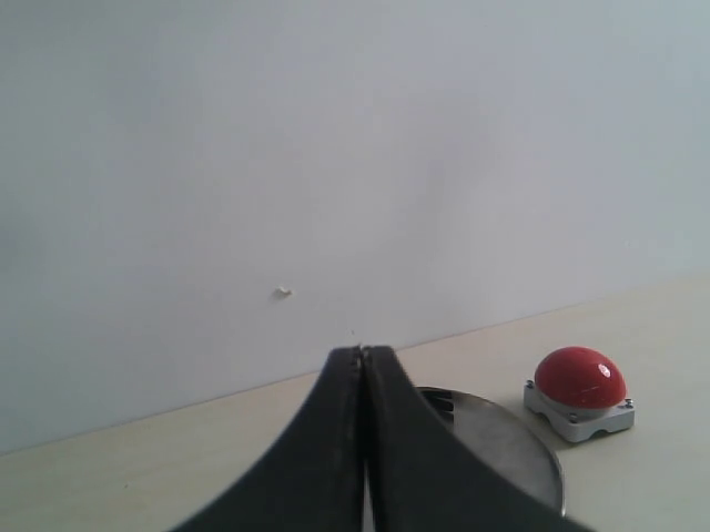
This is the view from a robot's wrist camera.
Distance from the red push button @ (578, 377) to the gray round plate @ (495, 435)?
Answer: 0.104 m
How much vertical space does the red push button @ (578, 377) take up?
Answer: 0.073 m
